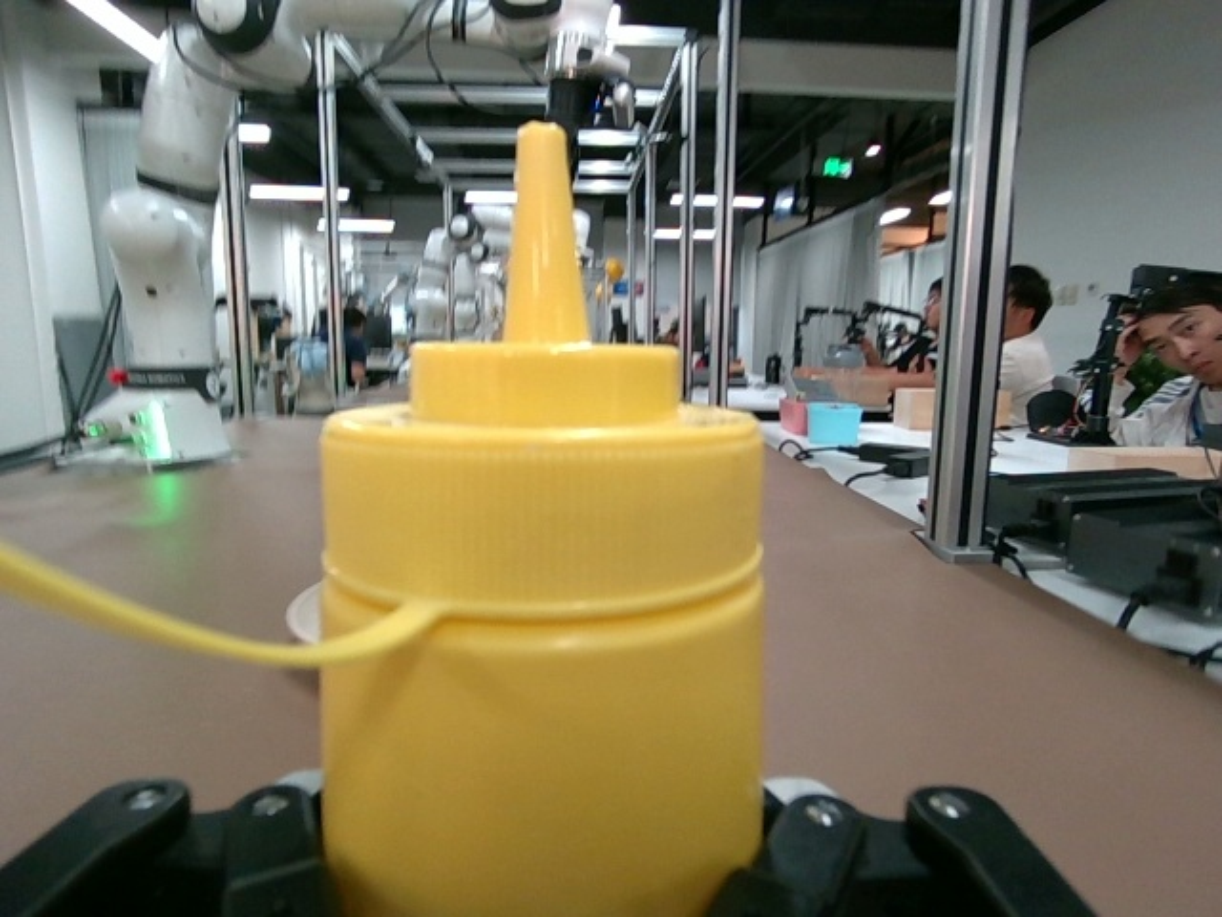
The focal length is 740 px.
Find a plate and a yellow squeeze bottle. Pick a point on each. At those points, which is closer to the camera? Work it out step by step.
Plate: pixel (302, 616), depth: about 45.7 cm
Yellow squeeze bottle: pixel (545, 759), depth: about 8.0 cm
Comparison: 8.0 < 45.7
Closer to the camera: yellow squeeze bottle
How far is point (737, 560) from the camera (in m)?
0.091
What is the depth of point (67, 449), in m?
1.069
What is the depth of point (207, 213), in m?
1.131
